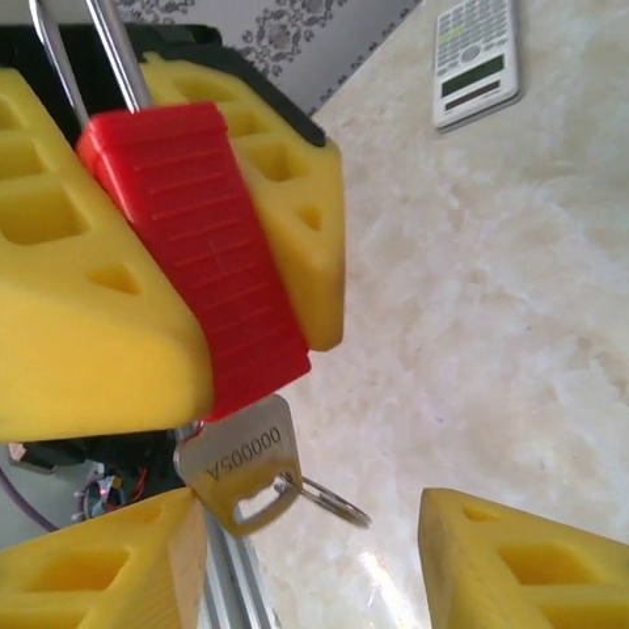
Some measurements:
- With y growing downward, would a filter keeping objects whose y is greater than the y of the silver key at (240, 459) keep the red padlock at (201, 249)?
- No
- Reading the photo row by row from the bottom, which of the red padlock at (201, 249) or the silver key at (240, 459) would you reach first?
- The silver key
